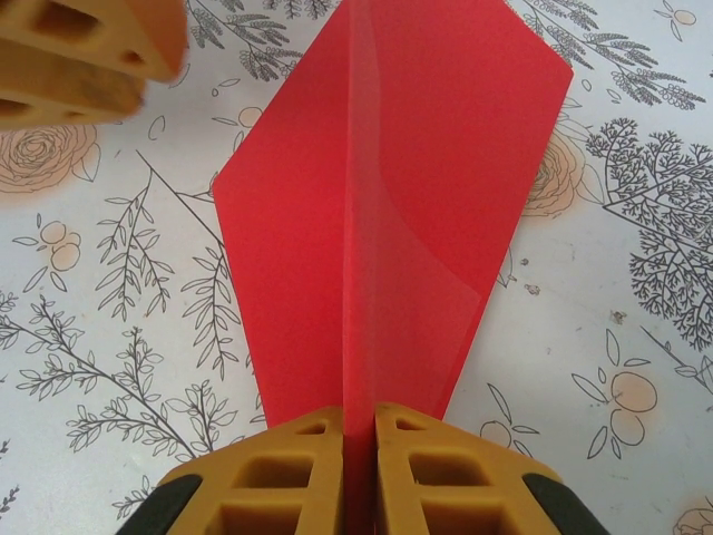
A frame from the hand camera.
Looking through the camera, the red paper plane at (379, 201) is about 0.133 m away.
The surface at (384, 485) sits 0.063 m from the camera.
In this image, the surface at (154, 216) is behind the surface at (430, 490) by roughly 0.085 m.
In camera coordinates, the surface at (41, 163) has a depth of 0.153 m.
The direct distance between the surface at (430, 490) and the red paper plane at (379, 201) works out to 0.089 m.
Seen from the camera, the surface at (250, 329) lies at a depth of 0.130 m.
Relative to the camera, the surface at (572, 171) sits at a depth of 0.151 m.
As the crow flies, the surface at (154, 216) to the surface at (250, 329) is 0.052 m.
